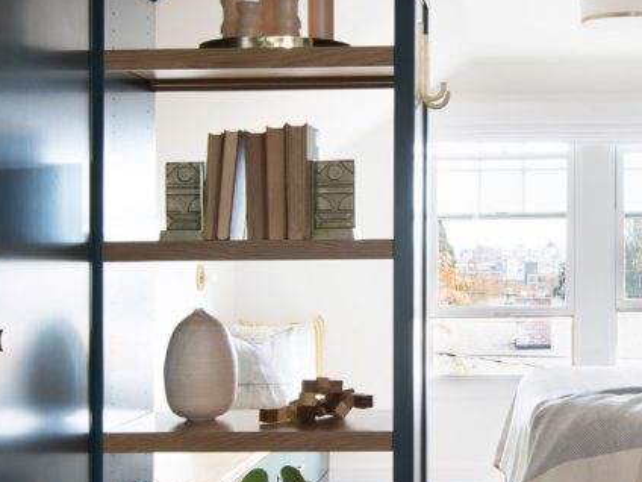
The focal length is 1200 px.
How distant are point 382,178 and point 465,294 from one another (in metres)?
0.88

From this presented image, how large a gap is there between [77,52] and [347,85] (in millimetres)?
602

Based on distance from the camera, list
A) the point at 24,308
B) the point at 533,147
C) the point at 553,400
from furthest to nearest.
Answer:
the point at 533,147 > the point at 553,400 > the point at 24,308

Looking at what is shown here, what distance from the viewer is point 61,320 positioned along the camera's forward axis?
247 centimetres

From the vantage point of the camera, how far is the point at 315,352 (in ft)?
21.6

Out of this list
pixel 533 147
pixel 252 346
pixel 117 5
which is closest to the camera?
pixel 117 5

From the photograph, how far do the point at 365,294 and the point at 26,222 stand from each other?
4.52 meters

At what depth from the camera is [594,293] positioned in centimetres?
675

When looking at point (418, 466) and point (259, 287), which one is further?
point (259, 287)

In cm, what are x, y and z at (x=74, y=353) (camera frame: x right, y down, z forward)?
(-51, 24, 255)

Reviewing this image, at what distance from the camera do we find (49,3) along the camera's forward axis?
2.40 meters

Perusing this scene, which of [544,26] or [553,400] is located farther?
[544,26]

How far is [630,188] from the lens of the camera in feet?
22.2

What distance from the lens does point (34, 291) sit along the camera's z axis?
2.33m

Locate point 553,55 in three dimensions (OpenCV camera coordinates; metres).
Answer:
(1.32, -1.05, 6.76)

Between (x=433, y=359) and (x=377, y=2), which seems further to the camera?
(x=433, y=359)

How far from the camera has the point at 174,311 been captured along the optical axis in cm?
494

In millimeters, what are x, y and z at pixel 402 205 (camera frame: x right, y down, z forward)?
(171, -74, 2515)

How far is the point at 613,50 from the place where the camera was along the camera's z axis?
6.60m

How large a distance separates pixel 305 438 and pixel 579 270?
4522 millimetres

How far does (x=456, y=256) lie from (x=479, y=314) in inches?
14.2

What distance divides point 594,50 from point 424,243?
13.4 ft

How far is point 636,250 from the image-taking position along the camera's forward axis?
6.77 m
